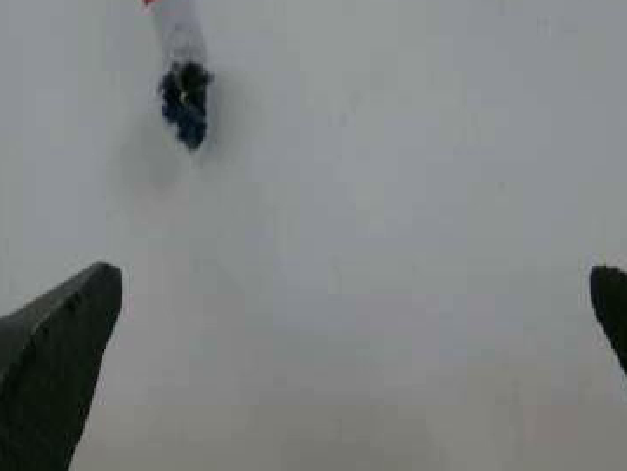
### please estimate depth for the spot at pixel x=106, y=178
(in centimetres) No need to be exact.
About 56cm from the camera.

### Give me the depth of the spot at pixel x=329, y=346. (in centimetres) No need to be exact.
It's roughly 54cm from the lens.

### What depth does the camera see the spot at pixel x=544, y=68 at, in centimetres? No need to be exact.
It's 45cm away.

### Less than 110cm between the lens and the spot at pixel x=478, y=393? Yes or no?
yes

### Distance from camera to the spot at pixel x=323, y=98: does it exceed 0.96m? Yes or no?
no

